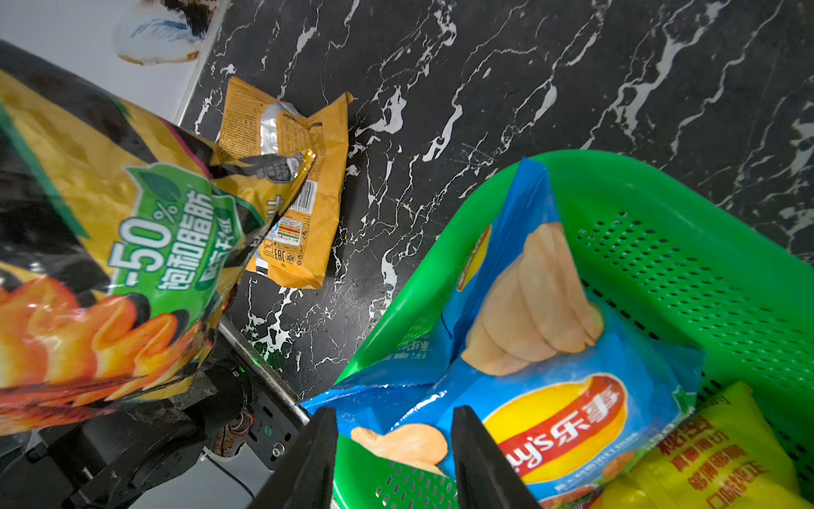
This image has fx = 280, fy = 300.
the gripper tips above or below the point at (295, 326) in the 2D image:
below
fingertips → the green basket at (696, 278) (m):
0.176
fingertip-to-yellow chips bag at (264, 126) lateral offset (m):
0.126 left
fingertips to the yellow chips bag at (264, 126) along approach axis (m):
0.230
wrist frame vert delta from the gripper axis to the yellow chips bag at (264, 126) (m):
0.071 up
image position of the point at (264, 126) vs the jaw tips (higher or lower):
higher
